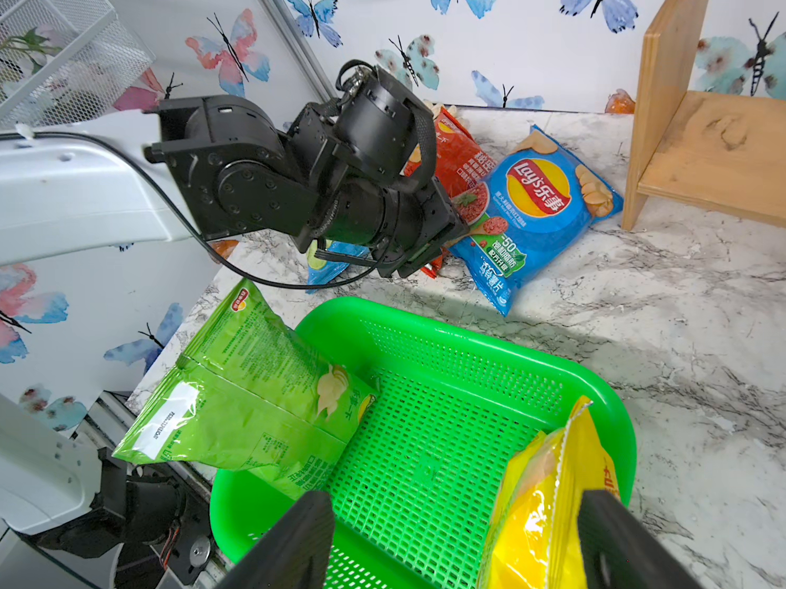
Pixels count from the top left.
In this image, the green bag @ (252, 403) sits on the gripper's left.
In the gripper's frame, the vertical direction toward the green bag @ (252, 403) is down.
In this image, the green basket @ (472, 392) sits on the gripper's right.
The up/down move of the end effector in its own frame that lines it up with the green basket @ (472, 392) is 0.177 meters down.
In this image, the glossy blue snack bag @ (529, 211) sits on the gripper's right.
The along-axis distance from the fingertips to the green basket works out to 0.272 meters.
